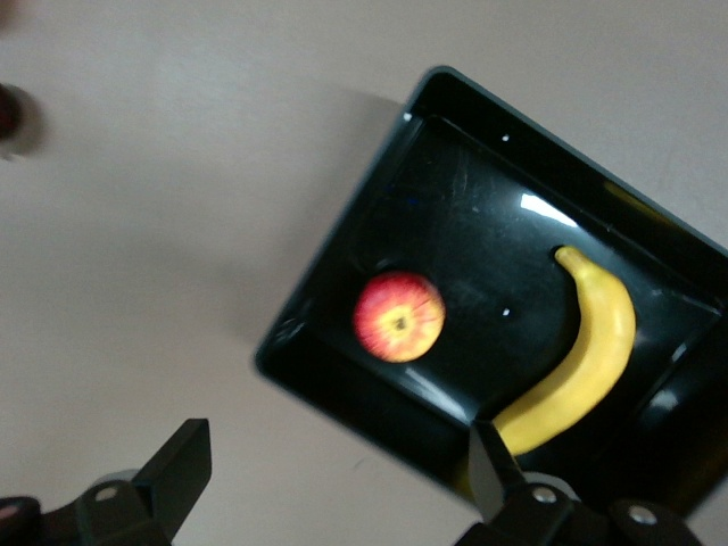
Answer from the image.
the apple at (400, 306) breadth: 6.6 cm
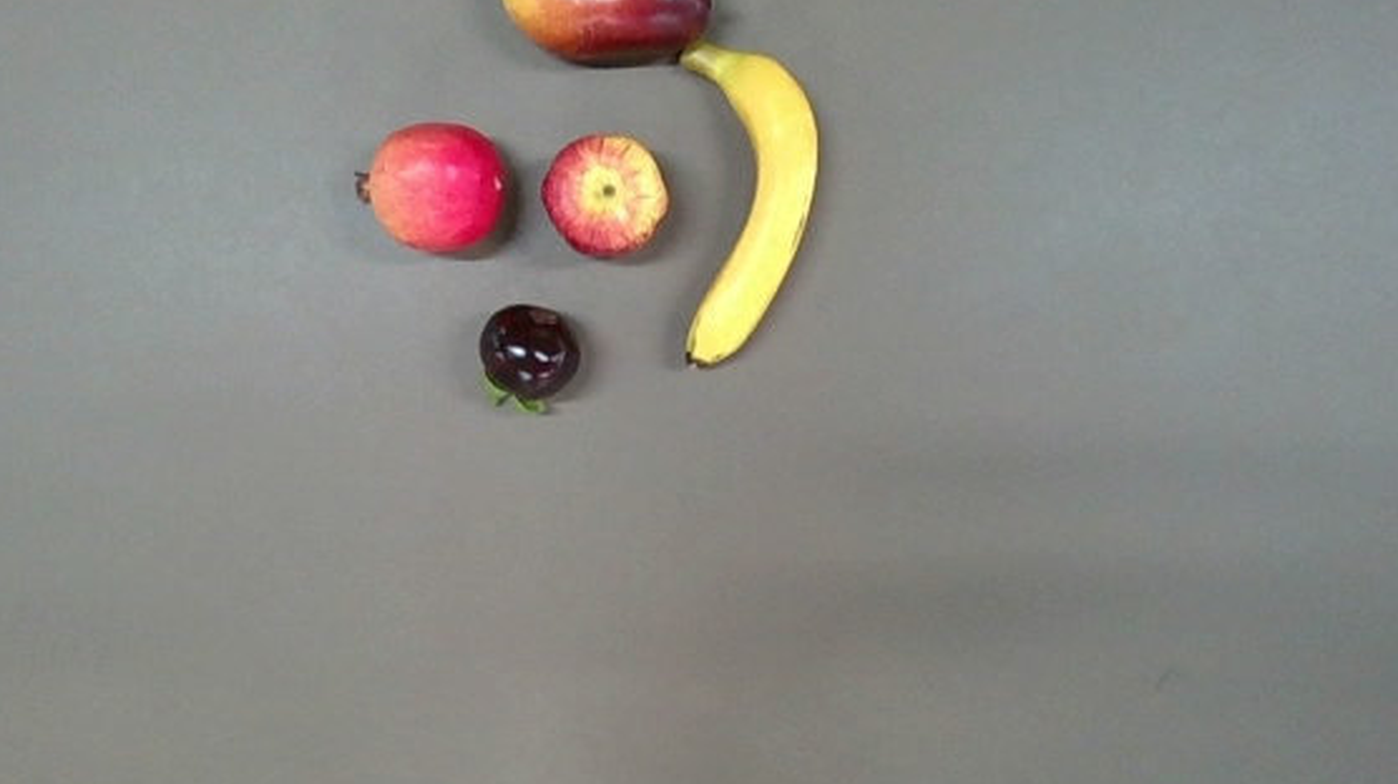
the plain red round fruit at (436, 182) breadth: 8.8 cm
